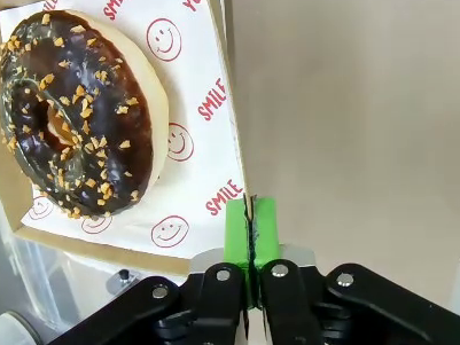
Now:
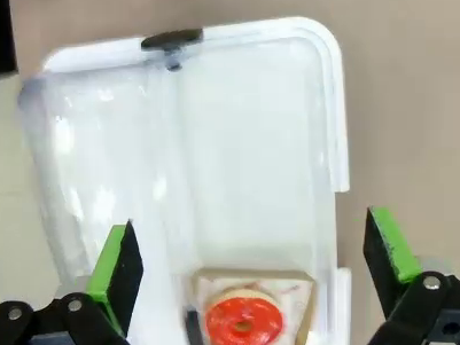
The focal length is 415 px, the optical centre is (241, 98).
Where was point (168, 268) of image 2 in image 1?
hidden
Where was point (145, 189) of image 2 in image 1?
hidden
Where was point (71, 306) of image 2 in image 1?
on the gripper
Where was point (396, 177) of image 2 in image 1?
[292, 83]
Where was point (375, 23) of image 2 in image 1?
out of view
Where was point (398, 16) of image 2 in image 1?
out of view
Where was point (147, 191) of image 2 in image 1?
hidden
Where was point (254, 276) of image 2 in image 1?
hidden
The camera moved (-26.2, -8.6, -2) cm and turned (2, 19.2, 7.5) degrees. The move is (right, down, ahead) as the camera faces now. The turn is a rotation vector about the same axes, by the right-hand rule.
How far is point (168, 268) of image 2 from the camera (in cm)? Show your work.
Match in image 1: hidden, so can't triangulate
Depth ≈ 45.2 cm
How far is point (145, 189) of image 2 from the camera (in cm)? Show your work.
Match in image 1: hidden, so can't triangulate
Depth ≈ 43.5 cm
